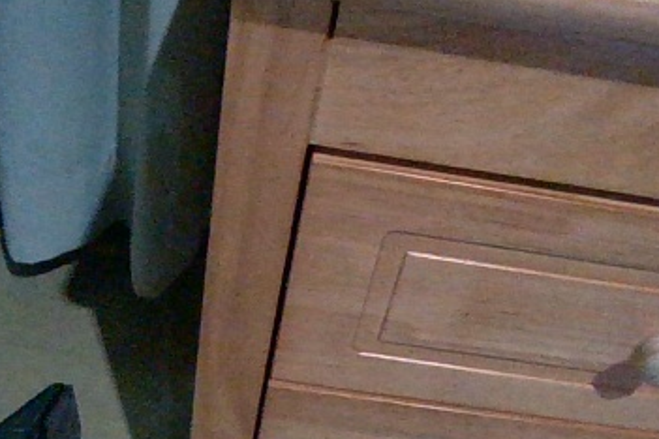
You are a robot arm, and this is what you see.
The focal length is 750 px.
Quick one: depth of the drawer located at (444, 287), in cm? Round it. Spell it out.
Thirty-six centimetres.
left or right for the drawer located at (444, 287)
Right.
